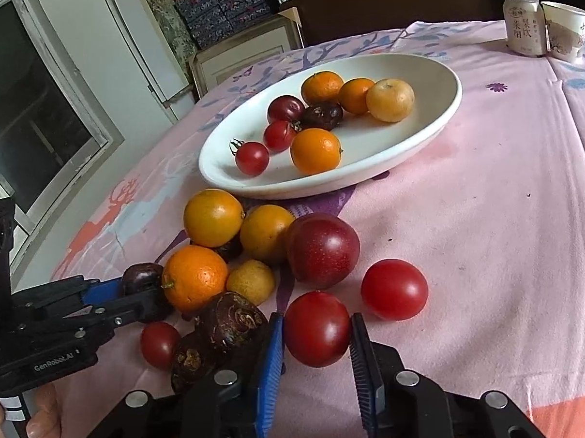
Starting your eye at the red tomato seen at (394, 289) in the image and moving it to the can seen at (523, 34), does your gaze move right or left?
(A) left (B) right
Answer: B
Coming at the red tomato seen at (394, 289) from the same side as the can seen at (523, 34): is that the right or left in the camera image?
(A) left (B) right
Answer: B
